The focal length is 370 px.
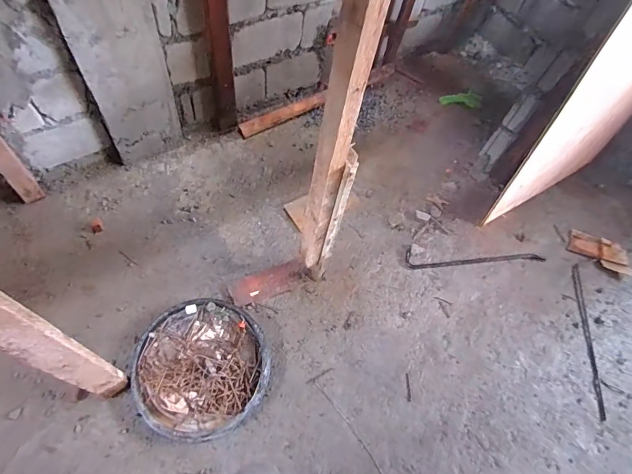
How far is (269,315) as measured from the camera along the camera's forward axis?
1512 mm

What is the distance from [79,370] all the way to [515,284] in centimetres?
175.7

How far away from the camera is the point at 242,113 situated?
2.079 metres

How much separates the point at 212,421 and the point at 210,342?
27.7 centimetres

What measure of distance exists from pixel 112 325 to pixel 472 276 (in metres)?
1.547

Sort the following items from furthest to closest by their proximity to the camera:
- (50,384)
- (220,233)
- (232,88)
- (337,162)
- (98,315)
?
(232,88) → (220,233) → (98,315) → (50,384) → (337,162)

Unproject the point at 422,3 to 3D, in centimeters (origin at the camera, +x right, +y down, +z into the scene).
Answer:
(61.8, -137.1, 228.3)

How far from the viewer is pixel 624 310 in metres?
1.790

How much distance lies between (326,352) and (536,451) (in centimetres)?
84.3

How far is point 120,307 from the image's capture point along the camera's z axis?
4.784 ft

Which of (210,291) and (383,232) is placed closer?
(210,291)

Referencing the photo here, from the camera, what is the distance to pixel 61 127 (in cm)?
159.1

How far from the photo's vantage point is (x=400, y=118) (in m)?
2.258

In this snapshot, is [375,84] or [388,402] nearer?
[388,402]

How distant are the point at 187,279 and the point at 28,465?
80.8 centimetres

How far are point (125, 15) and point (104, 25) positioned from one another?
0.279 ft

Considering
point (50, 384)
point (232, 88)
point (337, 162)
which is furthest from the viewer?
point (232, 88)

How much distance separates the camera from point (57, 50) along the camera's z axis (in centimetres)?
136.9

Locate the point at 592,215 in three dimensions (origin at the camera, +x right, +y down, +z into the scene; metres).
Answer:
(1.475, -0.110, 2.120)

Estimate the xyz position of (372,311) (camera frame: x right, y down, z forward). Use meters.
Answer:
(0.233, 0.315, 1.576)

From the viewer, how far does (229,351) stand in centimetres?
138.3

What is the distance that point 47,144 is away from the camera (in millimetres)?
1600

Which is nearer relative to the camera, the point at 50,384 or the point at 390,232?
the point at 50,384
